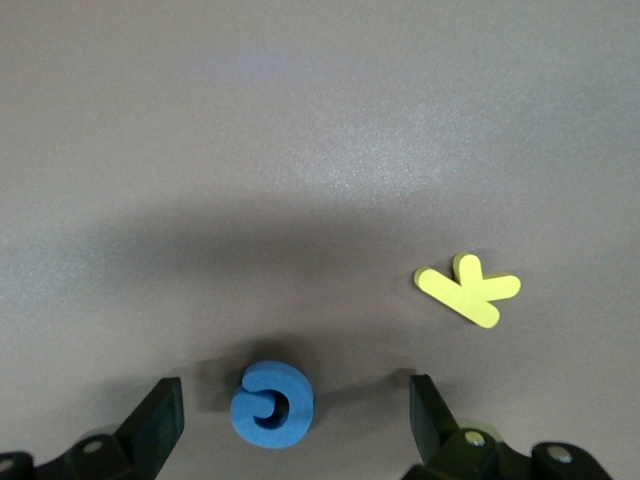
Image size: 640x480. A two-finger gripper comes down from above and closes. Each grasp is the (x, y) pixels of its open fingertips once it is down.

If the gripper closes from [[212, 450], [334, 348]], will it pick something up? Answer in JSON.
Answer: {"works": true}

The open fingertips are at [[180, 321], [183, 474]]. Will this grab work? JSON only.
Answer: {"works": false, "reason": "misses"}

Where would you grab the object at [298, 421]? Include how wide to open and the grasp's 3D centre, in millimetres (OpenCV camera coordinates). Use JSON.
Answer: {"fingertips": [[208, 385], [341, 418]], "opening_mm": 53, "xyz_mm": [-18, 62, 150]}

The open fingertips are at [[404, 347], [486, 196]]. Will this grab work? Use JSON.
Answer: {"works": true}

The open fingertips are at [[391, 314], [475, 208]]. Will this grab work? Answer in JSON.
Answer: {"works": true}

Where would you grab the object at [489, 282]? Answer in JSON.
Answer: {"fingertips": [[433, 331], [493, 231]]}

